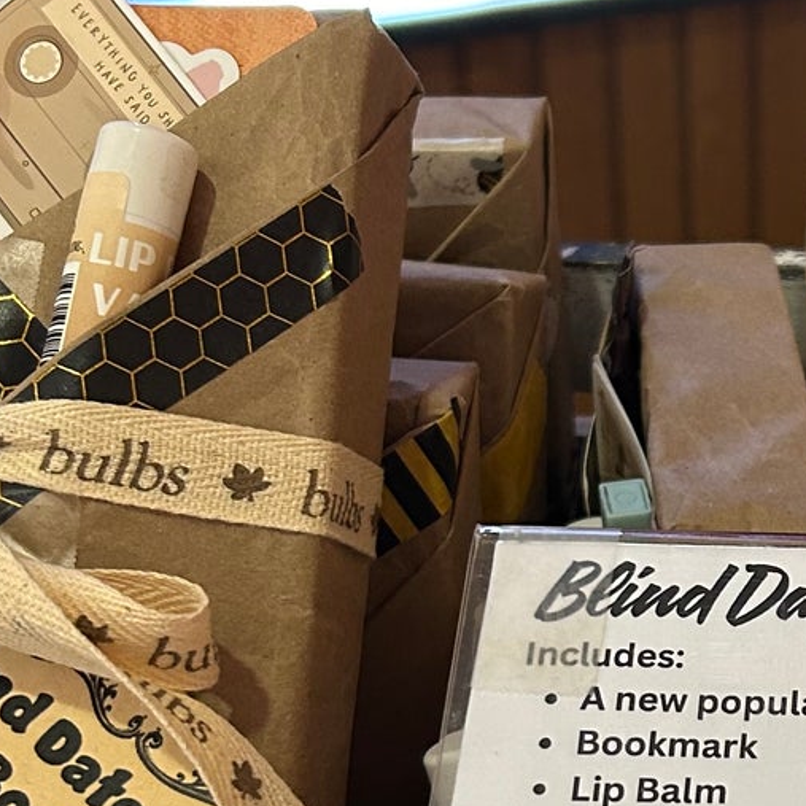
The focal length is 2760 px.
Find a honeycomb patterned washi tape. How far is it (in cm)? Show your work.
Pixel: (213, 312)
Endpoints: (21, 398), (358, 226)
Span in pixels = √((358 - 21)² + (398 - 226)²) = 378 px
Real span ≈ 8.2 cm
Distance = focal length × real span / span in pixels = 2760 × 8.2 / 378 = 59.9 cm
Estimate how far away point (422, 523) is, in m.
0.67
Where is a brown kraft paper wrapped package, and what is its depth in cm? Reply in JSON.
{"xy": [161, 355], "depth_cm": 59.8}
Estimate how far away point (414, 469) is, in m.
0.66
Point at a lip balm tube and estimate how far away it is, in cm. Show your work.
Pixel: (121, 226)
Endpoints: (51, 355), (161, 132)
Span in pixels = √((161 - 51)² + (355 - 132)²) = 249 px
Real span ≈ 5.5 cm
Distance = focal length × real span / span in pixels = 2760 × 5.5 / 249 = 61.0 cm
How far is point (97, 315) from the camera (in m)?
0.60
